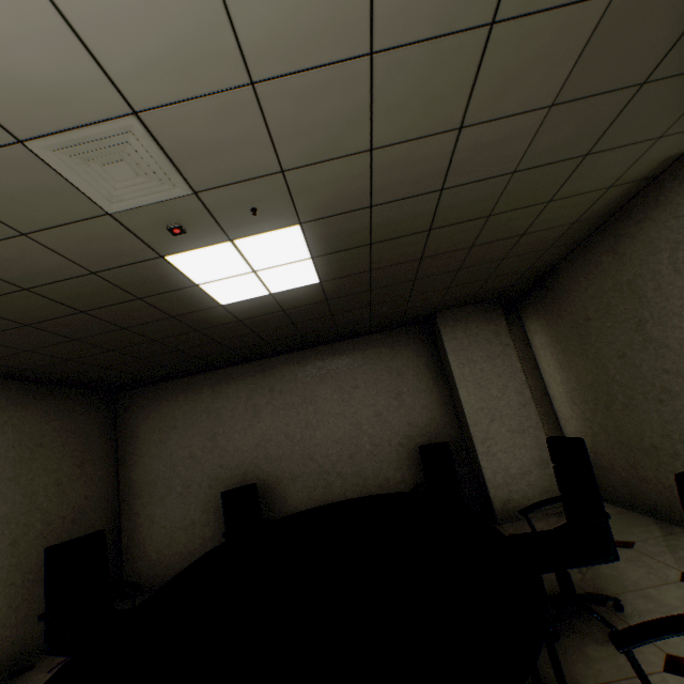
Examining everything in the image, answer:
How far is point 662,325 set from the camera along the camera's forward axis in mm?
3061

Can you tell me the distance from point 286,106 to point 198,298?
6.65 ft

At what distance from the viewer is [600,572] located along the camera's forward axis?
2883 mm

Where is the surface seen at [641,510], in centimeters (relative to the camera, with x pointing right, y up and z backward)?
(334, -187, -381)

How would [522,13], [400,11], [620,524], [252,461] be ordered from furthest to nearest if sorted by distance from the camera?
[252,461] → [620,524] → [522,13] → [400,11]

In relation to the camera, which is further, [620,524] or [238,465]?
[238,465]

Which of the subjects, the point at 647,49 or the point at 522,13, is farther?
the point at 647,49

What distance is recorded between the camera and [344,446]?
5.26 m

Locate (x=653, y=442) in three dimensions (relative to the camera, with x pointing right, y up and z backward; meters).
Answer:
(3.14, -1.02, -3.45)

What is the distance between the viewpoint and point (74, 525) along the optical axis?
447cm

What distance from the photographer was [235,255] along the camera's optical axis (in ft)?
8.49

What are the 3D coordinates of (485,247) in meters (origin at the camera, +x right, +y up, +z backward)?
(1.42, 0.94, -3.39)

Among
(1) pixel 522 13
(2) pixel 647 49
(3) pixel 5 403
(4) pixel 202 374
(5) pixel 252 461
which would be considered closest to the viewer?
(1) pixel 522 13

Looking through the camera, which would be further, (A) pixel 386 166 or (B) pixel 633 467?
(B) pixel 633 467

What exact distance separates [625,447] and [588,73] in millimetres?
3850

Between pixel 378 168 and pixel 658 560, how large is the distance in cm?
385

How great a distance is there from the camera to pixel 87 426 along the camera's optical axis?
5035mm

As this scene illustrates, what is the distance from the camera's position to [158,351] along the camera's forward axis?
423cm

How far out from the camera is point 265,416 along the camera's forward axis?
547 cm

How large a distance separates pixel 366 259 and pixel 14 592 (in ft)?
16.5

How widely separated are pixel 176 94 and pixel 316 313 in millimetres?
2876

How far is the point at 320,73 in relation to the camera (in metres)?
1.42

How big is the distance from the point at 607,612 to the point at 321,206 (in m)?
3.41
